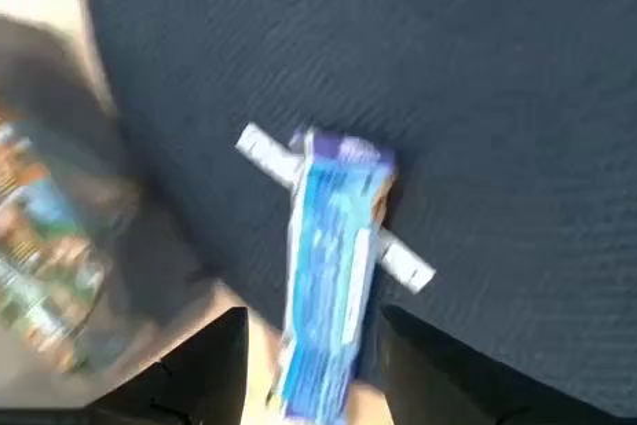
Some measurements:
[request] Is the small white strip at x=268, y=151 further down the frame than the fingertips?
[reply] no
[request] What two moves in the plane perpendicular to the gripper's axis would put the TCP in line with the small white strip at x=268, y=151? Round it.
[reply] 0.01 m to the left, 0.03 m up
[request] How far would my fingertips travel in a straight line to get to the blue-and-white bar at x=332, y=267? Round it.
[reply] approximately 0.06 m
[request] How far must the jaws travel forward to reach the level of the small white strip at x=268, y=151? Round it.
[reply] approximately 0.10 m
